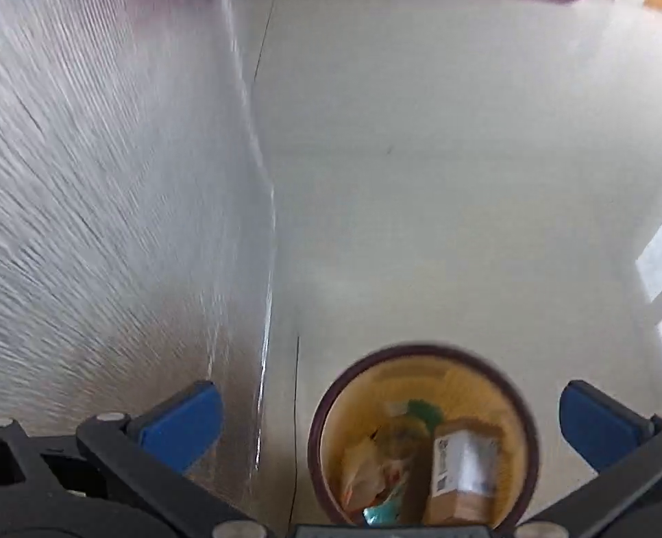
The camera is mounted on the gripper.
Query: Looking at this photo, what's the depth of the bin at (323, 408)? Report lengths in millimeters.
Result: 534 millimeters
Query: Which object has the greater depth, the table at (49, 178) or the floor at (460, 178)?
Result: the floor
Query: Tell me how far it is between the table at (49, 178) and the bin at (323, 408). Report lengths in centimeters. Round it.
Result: 43 centimeters
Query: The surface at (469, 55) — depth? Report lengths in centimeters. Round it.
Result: 137 centimeters
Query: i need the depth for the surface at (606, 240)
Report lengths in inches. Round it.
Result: 39 inches
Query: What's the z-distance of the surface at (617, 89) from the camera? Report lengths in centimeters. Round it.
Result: 133 centimeters
